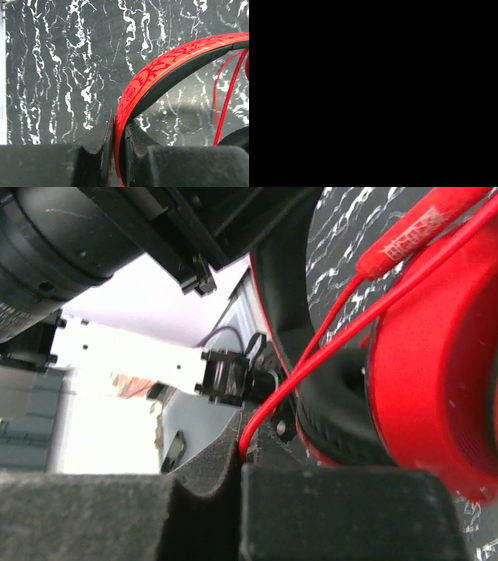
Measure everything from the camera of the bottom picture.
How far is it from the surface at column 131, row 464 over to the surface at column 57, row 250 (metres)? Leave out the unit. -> 0.954
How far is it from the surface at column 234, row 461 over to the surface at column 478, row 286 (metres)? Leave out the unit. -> 0.075
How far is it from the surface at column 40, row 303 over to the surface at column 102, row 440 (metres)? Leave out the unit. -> 0.959
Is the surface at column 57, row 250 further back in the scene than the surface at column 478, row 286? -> yes
